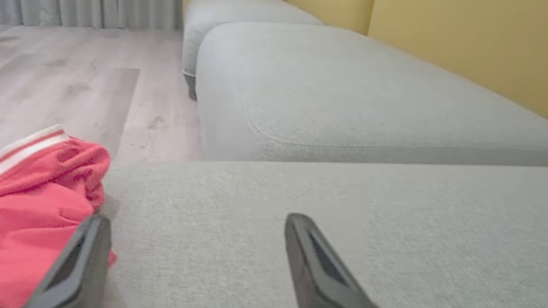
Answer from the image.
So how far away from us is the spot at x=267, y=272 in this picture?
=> 29.2 cm
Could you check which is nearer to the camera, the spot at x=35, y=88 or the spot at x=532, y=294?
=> the spot at x=532, y=294
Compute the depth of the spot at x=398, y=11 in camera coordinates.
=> 153.5 cm
